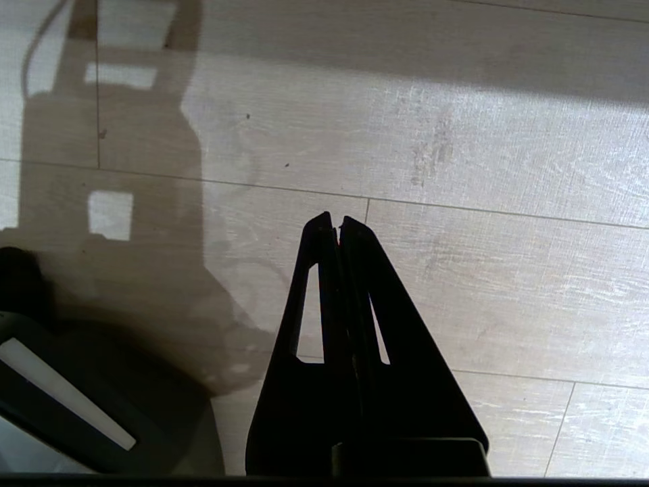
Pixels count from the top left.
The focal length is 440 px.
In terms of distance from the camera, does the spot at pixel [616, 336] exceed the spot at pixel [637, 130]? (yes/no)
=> Yes
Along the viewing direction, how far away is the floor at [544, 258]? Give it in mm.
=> 497 mm
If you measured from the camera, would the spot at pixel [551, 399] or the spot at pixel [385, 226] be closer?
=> The spot at pixel [385, 226]
